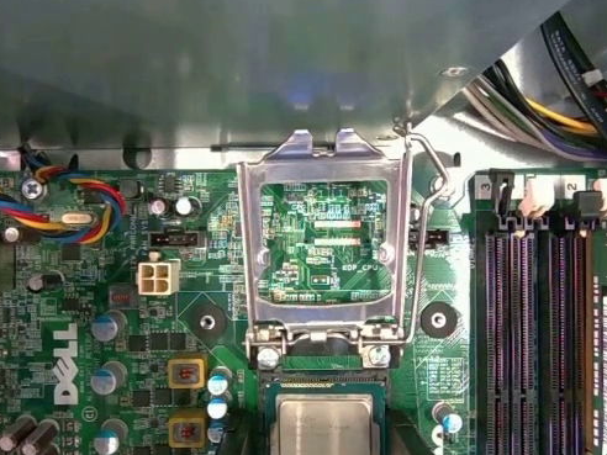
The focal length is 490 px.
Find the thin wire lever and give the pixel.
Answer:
(420, 264)

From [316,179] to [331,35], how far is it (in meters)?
0.064

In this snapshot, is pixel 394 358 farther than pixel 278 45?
Yes

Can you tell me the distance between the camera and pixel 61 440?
15.4cm

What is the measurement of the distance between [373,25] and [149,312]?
0.387 ft

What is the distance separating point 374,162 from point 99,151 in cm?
9.4

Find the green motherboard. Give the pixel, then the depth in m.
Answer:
(209, 286), 0.158 m

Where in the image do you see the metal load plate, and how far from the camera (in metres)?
[251, 242], 0.139 metres

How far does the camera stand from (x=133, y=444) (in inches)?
6.13

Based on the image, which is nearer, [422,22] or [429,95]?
[422,22]

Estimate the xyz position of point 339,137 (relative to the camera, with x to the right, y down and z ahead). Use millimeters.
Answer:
(10, -24, 131)

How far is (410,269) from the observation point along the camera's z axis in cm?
16.1

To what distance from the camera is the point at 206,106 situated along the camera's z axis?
114 mm

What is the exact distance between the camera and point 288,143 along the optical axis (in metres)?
0.130

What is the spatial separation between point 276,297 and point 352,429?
48 millimetres

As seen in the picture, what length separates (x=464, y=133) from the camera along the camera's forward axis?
0.564 feet

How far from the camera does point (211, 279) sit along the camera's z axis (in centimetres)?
15.8

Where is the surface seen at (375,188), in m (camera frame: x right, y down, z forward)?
(0.024, -0.013, 0.161)

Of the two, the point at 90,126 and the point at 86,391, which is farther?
the point at 86,391

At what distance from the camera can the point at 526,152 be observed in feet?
0.562

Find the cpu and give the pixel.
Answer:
(323, 446)
